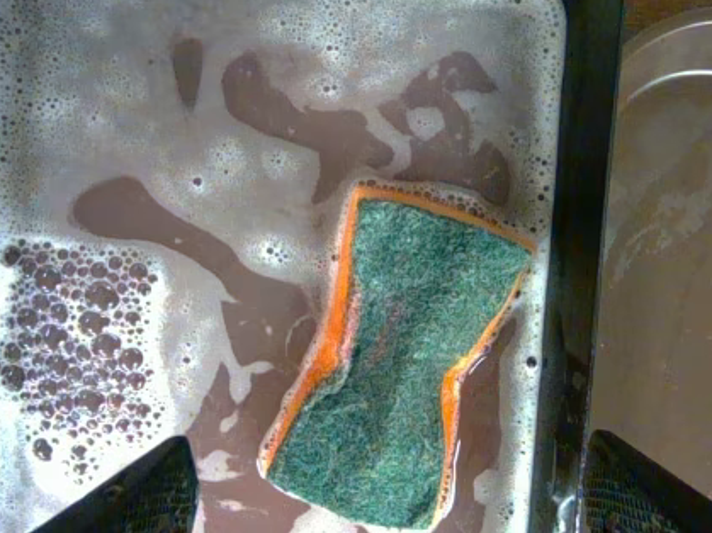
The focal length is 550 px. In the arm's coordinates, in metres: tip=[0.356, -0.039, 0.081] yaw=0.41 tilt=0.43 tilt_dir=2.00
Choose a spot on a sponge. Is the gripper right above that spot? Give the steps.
Sponge: at (393, 362)
Going straight down, the gripper lands at: (392, 383)
Gap right in the image ≈ 0.000 m
Gap up in the image ≈ 0.005 m
Image right, in the arm's axes = (cos(yaw), sin(yaw)) = (cos(0.41), sin(0.41)) = (0.917, 0.399)
Image up, in the arm's axes = (-sin(yaw), cos(yaw)) = (-0.399, 0.917)
Move = gap right × image right + gap up × image up = 0.000 × (0.917, 0.399) + 0.005 × (-0.399, 0.917) = (-0.002, 0.005) m
New position = tip + move = (0.356, -0.039) + (-0.002, 0.005) = (0.354, -0.034) m
Distance to move = √((-0.002)² + 0.005²) = 0.005 m
Lined up (within 0.02 m)? 0.005 < 0.02, so yes
